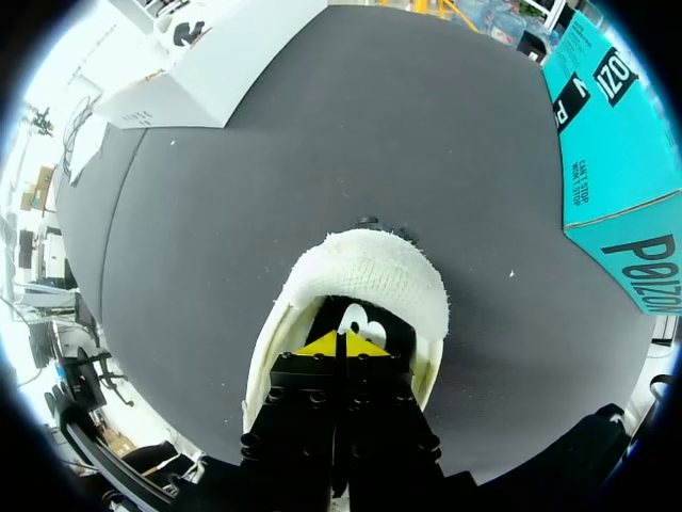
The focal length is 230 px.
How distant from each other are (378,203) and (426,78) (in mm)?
152

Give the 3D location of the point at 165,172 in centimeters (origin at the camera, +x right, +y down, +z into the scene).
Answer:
(-21.8, -9.8, 20.2)

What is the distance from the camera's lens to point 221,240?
18.1 centimetres

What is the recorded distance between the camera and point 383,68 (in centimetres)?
17.4

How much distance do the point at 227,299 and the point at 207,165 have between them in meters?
0.14

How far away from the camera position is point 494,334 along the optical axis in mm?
145

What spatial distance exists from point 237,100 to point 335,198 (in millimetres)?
165

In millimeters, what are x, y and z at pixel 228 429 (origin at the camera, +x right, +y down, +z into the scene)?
(-126, 196, 167)

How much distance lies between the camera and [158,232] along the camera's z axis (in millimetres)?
195

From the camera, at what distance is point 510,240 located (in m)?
0.15

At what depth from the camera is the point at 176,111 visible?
0.16 meters

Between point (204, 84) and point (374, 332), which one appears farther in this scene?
point (204, 84)

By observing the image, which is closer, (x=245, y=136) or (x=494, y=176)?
(x=494, y=176)

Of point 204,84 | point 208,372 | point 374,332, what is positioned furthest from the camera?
point 208,372

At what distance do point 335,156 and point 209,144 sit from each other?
14.5 centimetres

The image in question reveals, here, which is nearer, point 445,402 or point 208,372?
point 445,402

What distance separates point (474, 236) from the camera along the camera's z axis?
0.15 metres

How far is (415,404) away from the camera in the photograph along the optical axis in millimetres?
62

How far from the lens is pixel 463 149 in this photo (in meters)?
0.16

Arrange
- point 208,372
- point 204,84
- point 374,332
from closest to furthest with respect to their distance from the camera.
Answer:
point 374,332, point 204,84, point 208,372

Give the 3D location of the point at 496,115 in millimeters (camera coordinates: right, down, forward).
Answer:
(153, -136, 156)

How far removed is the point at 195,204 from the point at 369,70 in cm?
22.3

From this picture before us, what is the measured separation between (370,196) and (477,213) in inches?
3.46
